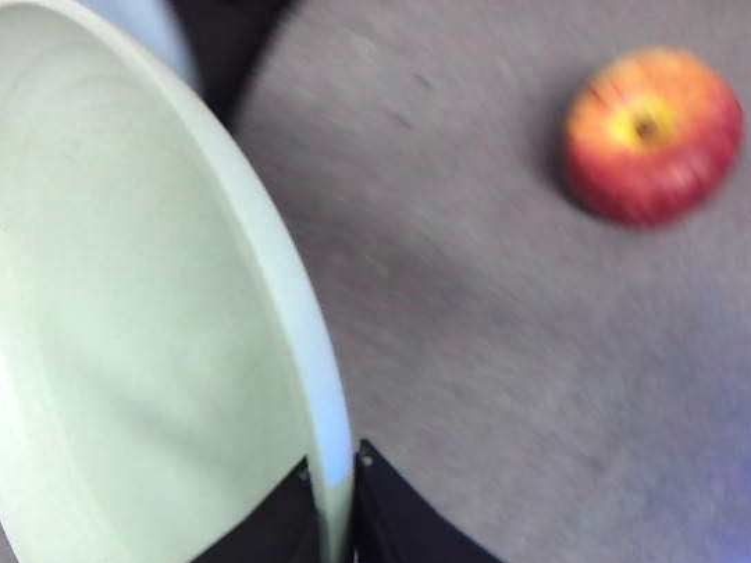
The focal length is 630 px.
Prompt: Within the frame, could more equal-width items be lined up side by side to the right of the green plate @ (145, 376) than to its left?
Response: yes

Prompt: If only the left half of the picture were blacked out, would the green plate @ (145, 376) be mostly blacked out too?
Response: yes

